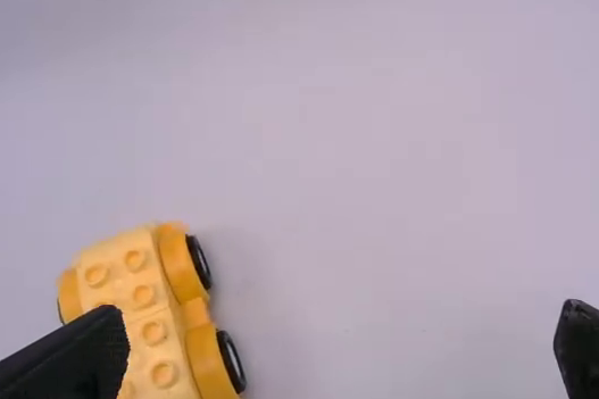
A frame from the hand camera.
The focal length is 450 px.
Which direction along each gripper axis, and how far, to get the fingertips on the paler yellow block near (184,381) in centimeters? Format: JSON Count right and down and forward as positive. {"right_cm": -5.6, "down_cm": 6.7, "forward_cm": 3.9}
